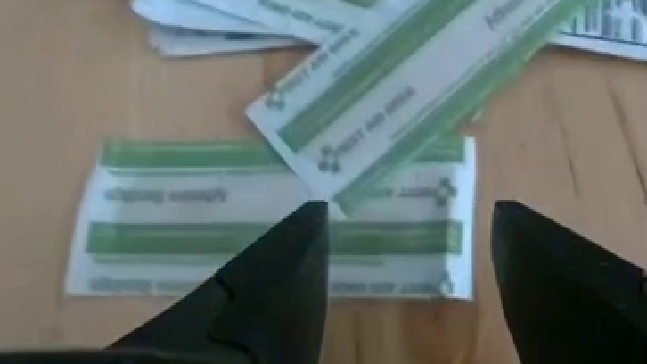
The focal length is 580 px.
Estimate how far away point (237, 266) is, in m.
0.077
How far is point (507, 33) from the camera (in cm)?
13.7
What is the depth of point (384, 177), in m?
0.127
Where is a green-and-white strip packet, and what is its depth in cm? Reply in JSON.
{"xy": [398, 79], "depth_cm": 13.5}
